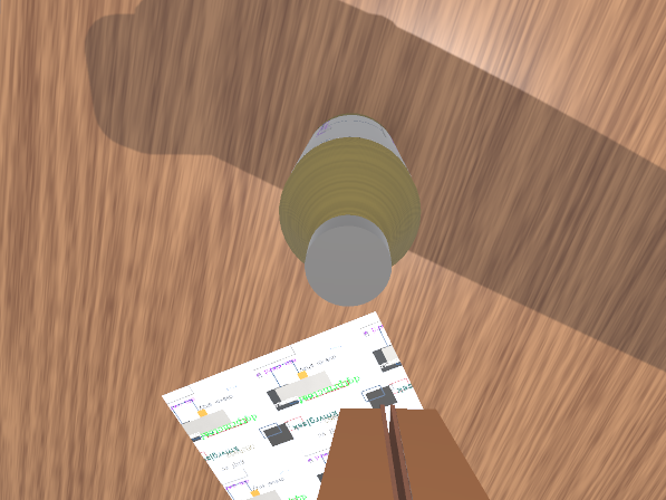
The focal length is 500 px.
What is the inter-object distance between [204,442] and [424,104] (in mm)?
356

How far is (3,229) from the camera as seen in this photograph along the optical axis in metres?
0.399

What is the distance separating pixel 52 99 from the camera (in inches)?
14.25

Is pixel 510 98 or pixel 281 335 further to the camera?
pixel 281 335

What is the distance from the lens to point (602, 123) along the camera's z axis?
0.354 metres

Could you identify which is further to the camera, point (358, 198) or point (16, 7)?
point (16, 7)

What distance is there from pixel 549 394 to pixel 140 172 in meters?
0.384

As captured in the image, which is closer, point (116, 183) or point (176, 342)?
point (116, 183)

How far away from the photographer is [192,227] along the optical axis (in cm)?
39.2

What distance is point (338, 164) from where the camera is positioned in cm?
21.0

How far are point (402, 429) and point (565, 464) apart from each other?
45.4 centimetres

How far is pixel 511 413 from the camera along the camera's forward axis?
0.441 metres

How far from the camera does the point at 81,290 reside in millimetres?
416

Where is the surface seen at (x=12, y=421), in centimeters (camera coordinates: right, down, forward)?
(-30.2, 16.2, 46.7)

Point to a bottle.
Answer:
(349,189)

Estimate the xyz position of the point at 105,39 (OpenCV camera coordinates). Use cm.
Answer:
(-15.9, -14.7, 34.6)

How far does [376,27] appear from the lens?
33.7cm

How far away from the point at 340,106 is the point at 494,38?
4.42 inches
